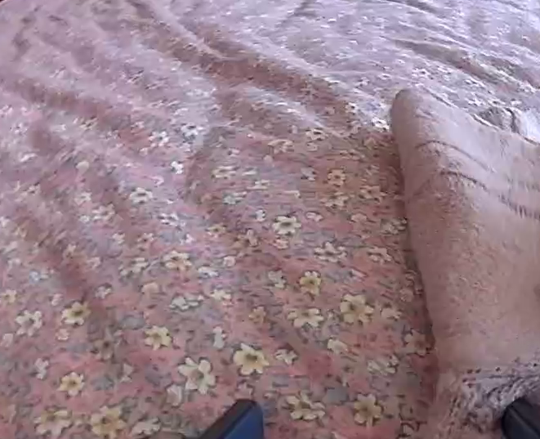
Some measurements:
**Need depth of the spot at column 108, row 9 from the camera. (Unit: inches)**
23.4 in

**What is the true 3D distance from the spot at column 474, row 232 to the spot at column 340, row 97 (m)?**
0.160 m

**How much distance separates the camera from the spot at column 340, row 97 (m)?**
0.339 m

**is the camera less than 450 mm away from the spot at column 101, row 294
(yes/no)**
yes

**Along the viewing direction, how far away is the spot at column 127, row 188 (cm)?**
27.6 cm

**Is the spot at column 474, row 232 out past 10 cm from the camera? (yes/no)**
yes

